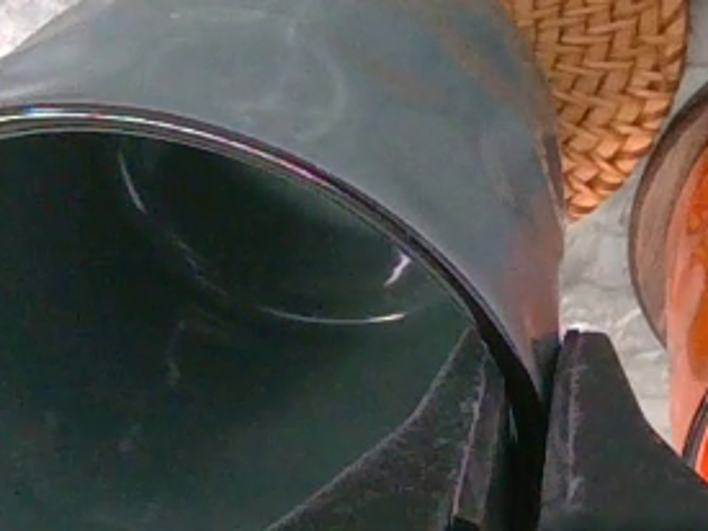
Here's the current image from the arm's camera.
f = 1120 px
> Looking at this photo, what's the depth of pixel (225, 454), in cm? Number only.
18.8
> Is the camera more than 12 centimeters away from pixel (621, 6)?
yes
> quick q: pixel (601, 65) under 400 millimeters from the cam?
yes
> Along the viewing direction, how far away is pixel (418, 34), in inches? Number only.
6.0
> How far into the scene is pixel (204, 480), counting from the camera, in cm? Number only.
18.3
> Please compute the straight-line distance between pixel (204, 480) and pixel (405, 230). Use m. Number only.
0.082
